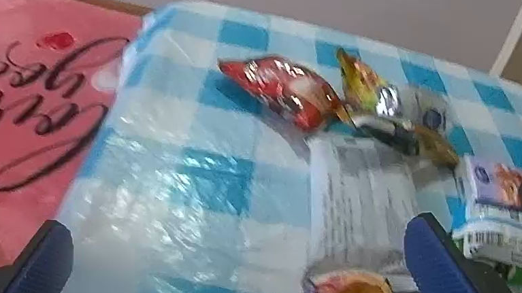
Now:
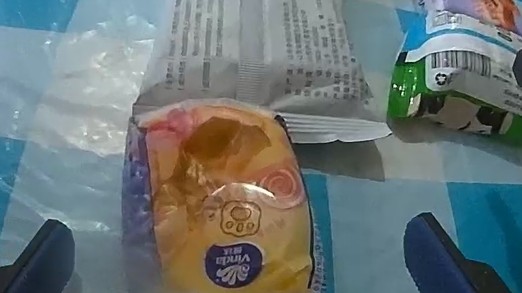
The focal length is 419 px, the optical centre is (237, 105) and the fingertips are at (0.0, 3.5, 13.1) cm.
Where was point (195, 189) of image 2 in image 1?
out of view
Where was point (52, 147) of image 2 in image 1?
out of view
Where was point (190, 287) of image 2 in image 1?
out of view
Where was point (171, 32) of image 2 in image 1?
[323, 226]
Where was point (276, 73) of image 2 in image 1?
[383, 252]
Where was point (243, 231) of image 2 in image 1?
out of view
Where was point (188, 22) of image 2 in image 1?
[333, 221]
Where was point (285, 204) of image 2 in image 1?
out of view
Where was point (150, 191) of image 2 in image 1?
out of view
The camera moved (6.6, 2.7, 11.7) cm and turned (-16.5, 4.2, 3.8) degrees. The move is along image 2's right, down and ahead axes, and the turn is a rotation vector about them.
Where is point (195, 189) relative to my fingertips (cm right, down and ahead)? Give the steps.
Same point in image 1: out of view, so can't triangulate
Estimated depth: about 12.9 cm
Right of the camera = (x - centre x) * depth / focal length = (195 - 237) * 12.9 / 419 = -1.3 cm
Down from the camera = (y - centre y) * depth / focal length = (189 - 105) * 12.9 / 419 = 2.6 cm
Offset = (right, down, depth) - fingertips = (-1.3, 2.6, 12.9) - (0.0, 3.5, 13.1) = (-1.3, -0.9, -0.2) cm
Between the fingers? yes
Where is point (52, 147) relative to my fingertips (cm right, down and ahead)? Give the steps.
Same point in image 1: out of view, so can't triangulate
Estimated depth: about 14.3 cm
Right of the camera: about -6.8 cm
Down from the camera: about 1.6 cm
Offset = (right, down, depth) - fingertips = (-6.8, 1.6, 14.3) - (0.0, 3.5, 13.1) = (-6.8, -1.9, 1.2) cm
Between the fingers? no
